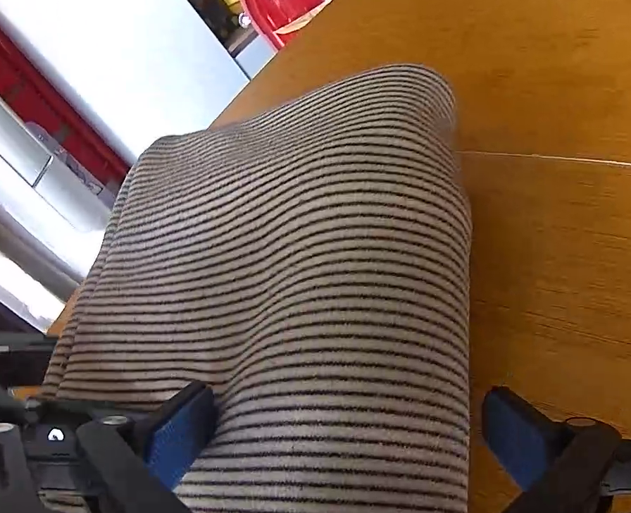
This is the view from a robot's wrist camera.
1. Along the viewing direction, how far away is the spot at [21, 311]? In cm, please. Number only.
109.2
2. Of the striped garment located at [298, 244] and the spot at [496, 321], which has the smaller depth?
striped garment located at [298, 244]
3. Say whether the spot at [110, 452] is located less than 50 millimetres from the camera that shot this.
No
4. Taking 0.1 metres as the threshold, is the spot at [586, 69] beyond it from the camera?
Yes
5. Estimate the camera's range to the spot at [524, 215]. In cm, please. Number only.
21.0
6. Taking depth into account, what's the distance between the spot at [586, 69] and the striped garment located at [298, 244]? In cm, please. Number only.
20.1
